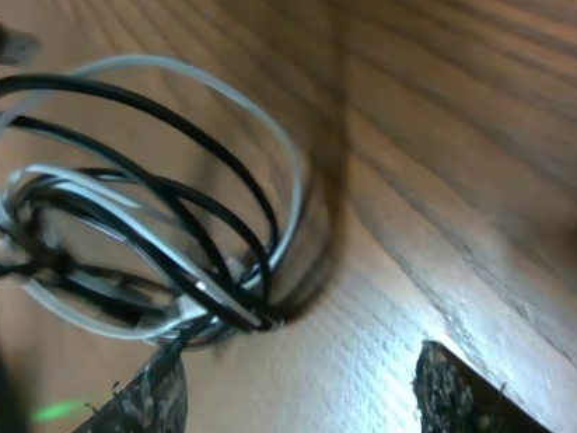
Seen from the camera, the spot at pixel (401, 314) lies at a depth of 6 inches.
The distance between the lens and the spot at pixel (172, 405) is 4 inches.
Measured from the camera, the spot at pixel (448, 185) is 5 inches away.
Comparing how far the spot at pixel (255, 338) and the spot at pixel (324, 175) are from the camera, the farther is the spot at pixel (255, 338).
Between the spot at pixel (262, 360) and the spot at pixel (172, 405), the distance is 4 inches.
The depth of the spot at pixel (262, 360) is 8 inches.
Seen from the camera, the spot at pixel (252, 236) lies at a depth of 7 inches.
